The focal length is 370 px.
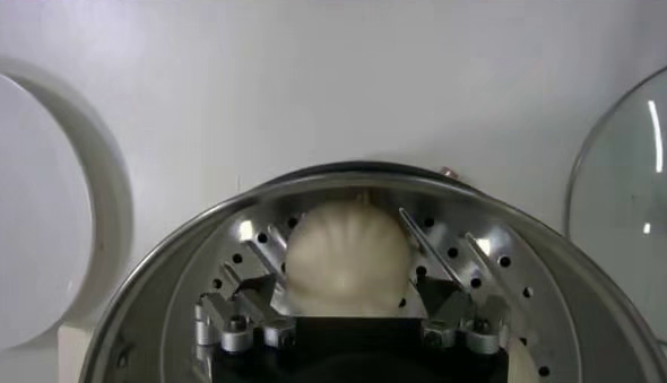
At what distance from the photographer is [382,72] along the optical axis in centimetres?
36.7

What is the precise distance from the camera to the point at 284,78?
375 mm

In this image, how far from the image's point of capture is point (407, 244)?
224 millimetres

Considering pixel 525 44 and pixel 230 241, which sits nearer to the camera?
pixel 230 241

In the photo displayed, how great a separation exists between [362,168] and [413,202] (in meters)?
0.077

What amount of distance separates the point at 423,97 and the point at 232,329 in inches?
11.61

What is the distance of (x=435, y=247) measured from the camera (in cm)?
23.7

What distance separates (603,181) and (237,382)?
15.18 inches

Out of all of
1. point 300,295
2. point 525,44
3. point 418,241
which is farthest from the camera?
point 525,44

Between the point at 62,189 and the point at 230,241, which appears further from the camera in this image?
the point at 62,189

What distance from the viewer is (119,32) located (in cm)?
38.1

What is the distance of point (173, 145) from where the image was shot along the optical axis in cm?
39.1

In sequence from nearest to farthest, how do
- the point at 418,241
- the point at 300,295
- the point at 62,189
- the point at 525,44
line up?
the point at 300,295 → the point at 418,241 → the point at 525,44 → the point at 62,189

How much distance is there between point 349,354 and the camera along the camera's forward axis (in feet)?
0.459

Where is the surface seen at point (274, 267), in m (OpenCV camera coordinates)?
(-0.040, 0.050, 0.246)

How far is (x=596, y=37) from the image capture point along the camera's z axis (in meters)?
0.350

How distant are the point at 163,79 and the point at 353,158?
0.215m

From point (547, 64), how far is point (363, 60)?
176mm

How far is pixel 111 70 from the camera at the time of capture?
15.22 inches

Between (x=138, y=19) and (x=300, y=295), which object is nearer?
(x=300, y=295)

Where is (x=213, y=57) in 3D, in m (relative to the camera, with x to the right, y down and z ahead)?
(-0.123, -0.138, 0.377)

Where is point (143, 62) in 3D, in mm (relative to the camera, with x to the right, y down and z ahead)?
(-199, -134, 383)

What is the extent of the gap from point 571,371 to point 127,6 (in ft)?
1.629
